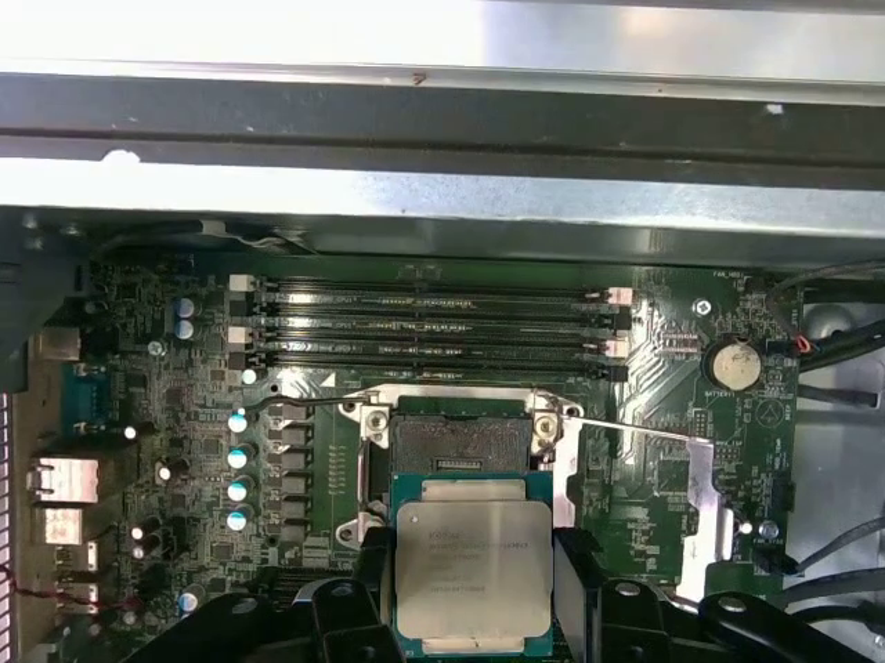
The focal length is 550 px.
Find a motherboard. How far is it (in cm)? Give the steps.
Location: (256, 401)
Endpoints: (39, 459), (791, 442)
Size in the image = √((791 - 39)² + (459 - 442)²) = 752 px
Real size ≈ 30.4 cm
Depth = focal length · real size / size in the image = 550 · 30.4 / 752 = 22.2 cm
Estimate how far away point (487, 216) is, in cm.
8.0
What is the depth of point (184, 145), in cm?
7.9
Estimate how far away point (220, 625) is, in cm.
10.1
